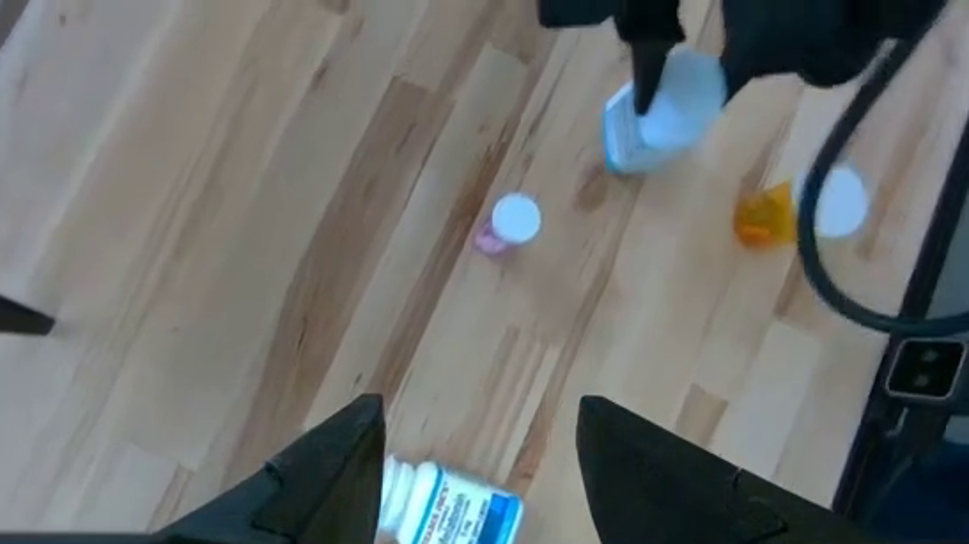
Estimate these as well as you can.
Scanning the photo from the right edge inward, does the white cap at <844, 202> show up later than the white blue-labelled bottle at <449, 516>?
no

Knock the white blue-labelled bottle at <449, 516> into the white cap at <844, 202>: which way does the white cap at <844, 202> go on camera, left or right?
right

Cropping in from just one edge, from which edge, top or bottom, would the white blue-labelled bottle at <449, 516> survive longer than the white cap at <844, 202>?
top

